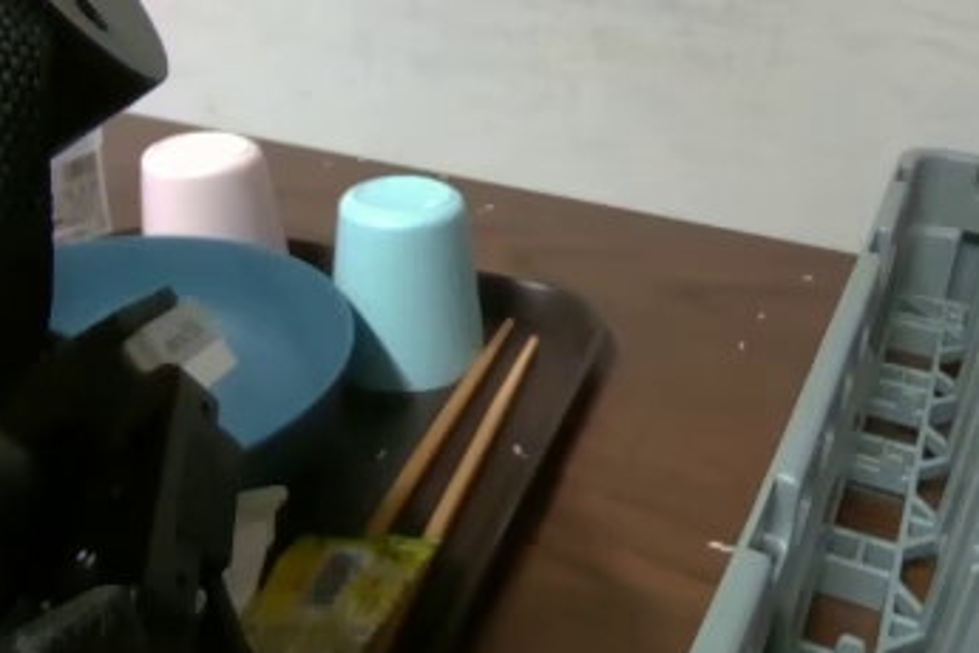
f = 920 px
The light blue cup at (407, 276) lies at a distance from the black tray at (381, 418) of about 65 mm.
Judging from the image, the light blue cup at (407, 276) is about 100 mm long.
The distance from the camera to the white cup at (205, 171) is 440 mm.
A grasp on the light blue cup at (407, 276) requires a jaw opening of about 60 mm.
Looking through the camera, the black tray is about 413 mm away.
